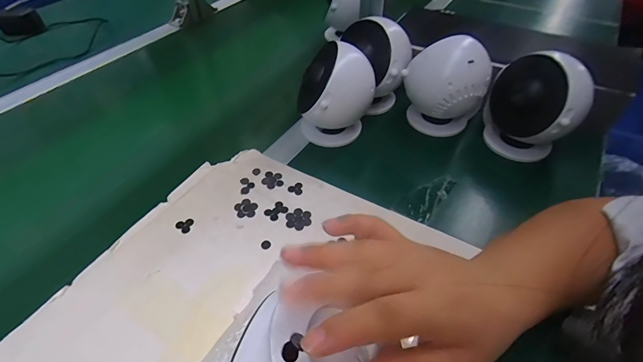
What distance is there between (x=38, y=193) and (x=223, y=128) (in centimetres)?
53.2

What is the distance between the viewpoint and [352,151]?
0.611 meters

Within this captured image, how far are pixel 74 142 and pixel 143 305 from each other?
0.899m

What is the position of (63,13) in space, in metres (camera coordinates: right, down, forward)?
(-0.665, -0.433, 0.922)

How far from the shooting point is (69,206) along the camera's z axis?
1029 millimetres

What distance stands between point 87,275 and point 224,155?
759 millimetres

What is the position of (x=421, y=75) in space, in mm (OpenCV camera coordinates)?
(129, -135, 461)

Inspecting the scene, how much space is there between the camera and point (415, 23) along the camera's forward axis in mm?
678

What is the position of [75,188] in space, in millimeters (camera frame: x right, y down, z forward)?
(-713, 22, 1038)

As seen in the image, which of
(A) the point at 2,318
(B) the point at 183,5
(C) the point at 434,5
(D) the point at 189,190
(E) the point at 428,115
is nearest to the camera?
(D) the point at 189,190

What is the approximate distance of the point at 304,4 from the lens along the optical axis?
1541 mm

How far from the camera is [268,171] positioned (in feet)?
1.494

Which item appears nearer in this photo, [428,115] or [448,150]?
[428,115]

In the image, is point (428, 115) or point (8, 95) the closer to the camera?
point (428, 115)

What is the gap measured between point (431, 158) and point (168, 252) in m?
0.414

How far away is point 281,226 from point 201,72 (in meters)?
0.734

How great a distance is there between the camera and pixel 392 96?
22.40 inches

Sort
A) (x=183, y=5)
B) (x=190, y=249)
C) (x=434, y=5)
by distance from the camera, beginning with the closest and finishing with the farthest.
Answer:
(x=190, y=249)
(x=183, y=5)
(x=434, y=5)

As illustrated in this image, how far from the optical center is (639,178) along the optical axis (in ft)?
2.328

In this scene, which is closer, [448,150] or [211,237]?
[211,237]

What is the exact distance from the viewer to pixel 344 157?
0.620 meters

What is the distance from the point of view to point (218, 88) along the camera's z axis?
997mm

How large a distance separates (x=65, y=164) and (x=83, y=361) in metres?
0.915
